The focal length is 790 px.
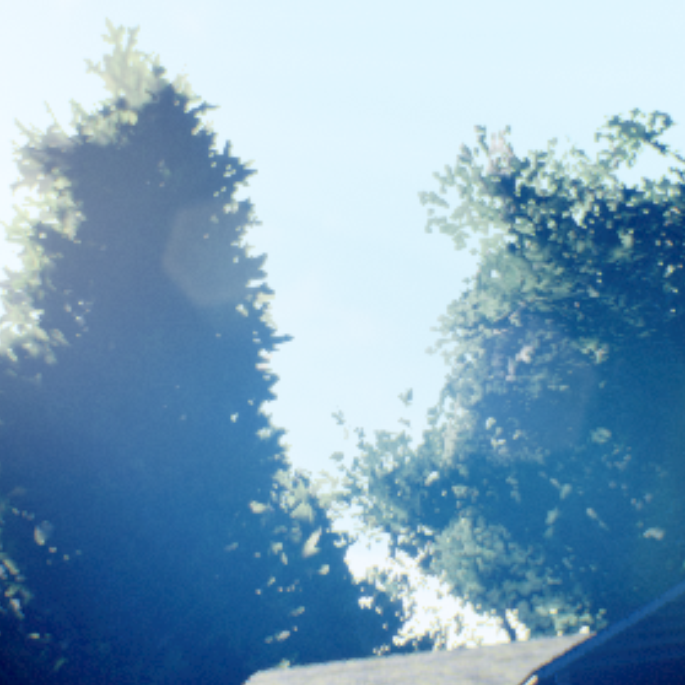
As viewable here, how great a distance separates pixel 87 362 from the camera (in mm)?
8600

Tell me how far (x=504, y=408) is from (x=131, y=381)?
23953 millimetres

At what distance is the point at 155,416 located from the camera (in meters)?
9.05

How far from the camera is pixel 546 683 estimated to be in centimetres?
1551

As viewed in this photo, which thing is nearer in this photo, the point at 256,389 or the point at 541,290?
the point at 256,389

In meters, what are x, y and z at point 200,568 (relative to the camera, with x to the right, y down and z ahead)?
(-1.42, 2.24, 7.95)

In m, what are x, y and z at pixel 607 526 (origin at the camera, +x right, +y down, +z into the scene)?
(9.42, 6.50, 28.10)

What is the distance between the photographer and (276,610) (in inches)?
366

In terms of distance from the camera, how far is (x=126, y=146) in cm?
1142

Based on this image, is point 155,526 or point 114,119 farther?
point 114,119

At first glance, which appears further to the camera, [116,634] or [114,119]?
[114,119]

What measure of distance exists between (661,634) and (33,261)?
41.0 feet

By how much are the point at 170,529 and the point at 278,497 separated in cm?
6753

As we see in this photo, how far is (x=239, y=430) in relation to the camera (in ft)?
32.2

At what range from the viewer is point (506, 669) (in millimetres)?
20523

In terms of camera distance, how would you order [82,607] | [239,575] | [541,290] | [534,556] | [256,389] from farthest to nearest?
[534,556], [541,290], [256,389], [82,607], [239,575]

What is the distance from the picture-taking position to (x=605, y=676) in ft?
50.9

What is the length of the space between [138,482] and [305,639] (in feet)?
169

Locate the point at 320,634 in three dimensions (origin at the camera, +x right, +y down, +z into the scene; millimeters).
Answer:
(-1536, 20342, 55781)

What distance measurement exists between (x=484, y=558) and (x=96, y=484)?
3286 centimetres

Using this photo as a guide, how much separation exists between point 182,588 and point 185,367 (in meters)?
3.29

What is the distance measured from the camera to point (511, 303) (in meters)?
30.3

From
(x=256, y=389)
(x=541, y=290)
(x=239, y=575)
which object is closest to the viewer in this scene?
(x=239, y=575)
